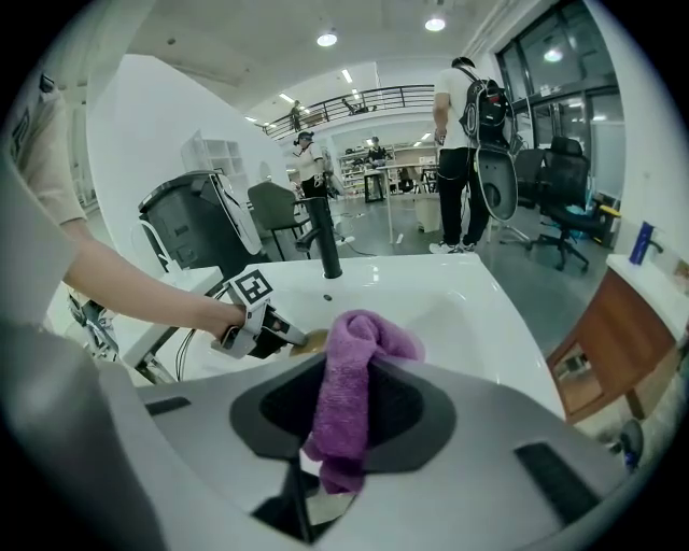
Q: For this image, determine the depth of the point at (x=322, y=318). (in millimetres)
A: About 307 millimetres.
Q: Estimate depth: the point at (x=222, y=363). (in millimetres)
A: The depth is 236 millimetres.
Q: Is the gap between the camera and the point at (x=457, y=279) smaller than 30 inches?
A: Yes
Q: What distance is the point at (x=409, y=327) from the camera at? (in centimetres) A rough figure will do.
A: Approximately 24 centimetres.
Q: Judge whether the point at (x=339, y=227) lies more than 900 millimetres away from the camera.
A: Yes
